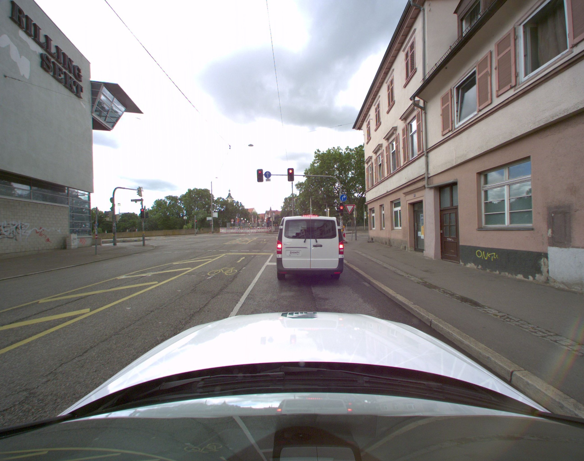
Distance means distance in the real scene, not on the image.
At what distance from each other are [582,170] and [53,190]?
2613cm

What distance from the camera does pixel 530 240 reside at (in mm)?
5501

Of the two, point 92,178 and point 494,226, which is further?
point 92,178

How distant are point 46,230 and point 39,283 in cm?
1262

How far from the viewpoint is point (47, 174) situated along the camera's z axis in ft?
46.6

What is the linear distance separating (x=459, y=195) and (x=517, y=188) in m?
1.84

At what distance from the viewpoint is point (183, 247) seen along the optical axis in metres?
17.0

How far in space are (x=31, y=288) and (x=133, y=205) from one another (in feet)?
46.1

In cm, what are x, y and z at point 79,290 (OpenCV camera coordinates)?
(-551, 155, 557)

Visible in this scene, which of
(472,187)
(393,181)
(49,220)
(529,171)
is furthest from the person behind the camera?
(49,220)

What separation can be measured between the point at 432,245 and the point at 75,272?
14.5 meters

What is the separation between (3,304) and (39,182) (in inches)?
618

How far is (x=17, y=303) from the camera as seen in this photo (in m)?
4.78

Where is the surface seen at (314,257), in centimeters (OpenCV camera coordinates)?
(49, 75, 581)

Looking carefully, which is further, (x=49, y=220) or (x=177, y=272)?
(x=49, y=220)

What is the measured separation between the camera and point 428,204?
9607 mm

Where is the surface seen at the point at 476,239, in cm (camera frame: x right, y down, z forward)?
(589, 33, 715)

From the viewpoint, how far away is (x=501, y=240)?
6287 millimetres

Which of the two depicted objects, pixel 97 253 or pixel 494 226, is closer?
pixel 494 226

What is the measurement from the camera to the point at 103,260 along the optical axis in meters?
11.9

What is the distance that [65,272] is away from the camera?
28.3 feet

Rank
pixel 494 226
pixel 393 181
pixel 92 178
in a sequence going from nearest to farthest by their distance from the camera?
pixel 494 226 → pixel 393 181 → pixel 92 178

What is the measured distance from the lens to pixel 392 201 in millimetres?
14179
